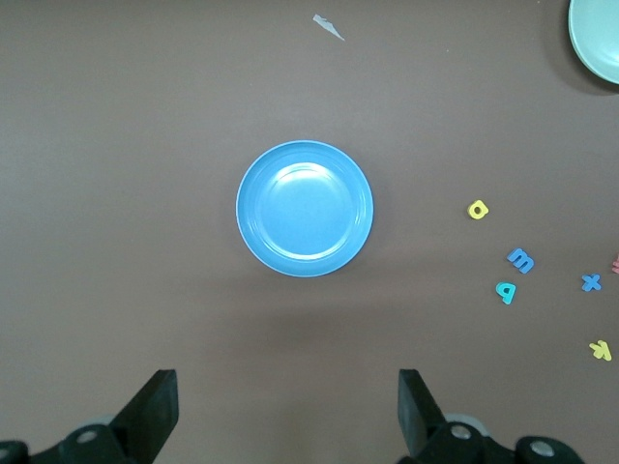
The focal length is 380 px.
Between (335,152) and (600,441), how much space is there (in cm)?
62.5

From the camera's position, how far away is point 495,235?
562mm

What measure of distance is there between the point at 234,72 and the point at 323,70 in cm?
12.9

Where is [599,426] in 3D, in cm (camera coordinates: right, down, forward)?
(45.8, 30.5, 59.6)

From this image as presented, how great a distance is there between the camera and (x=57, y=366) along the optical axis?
0.607 meters

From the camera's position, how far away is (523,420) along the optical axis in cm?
59.8

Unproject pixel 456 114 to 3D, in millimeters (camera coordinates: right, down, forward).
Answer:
(210, -177, 541)

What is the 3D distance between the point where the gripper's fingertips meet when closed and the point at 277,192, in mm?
414

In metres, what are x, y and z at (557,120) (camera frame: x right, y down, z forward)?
(0.355, -0.168, 0.538)

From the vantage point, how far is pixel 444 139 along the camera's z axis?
546 mm

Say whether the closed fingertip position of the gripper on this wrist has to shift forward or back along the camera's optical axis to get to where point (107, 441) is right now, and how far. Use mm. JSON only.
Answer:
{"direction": "back", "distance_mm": 63}

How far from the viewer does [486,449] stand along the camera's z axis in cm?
9.9

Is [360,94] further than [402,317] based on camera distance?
No

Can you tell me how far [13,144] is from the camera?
1.847ft

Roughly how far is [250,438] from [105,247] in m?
0.385

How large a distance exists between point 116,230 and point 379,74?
459mm

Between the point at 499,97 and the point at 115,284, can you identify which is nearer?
the point at 499,97

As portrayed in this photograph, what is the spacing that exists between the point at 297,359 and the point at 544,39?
59.4 cm

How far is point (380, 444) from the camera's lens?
23.98 inches

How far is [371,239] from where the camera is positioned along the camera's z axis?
56.7cm

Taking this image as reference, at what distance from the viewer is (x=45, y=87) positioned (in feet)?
1.808

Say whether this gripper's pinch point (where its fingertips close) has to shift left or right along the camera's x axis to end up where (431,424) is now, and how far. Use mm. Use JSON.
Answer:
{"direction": "right", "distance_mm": 47}

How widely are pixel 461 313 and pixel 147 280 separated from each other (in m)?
0.492

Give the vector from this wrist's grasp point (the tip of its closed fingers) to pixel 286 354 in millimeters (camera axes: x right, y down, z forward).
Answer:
(-30, 125, 429)
